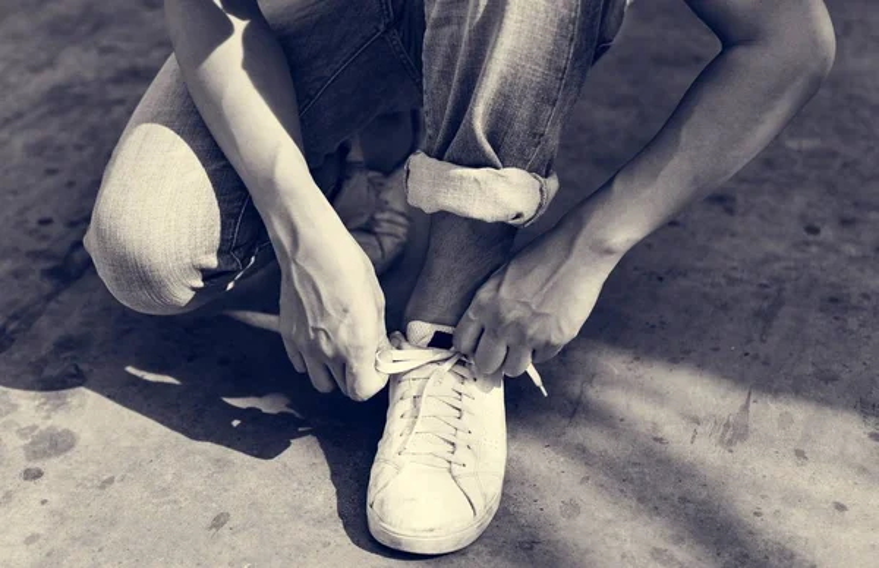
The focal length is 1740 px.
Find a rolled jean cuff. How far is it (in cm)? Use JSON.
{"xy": [478, 191], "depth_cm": 139.9}
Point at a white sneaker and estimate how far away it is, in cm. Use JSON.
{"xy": [437, 445], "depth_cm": 147.4}
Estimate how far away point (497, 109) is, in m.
1.398
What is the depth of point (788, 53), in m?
1.365
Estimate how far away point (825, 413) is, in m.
1.562
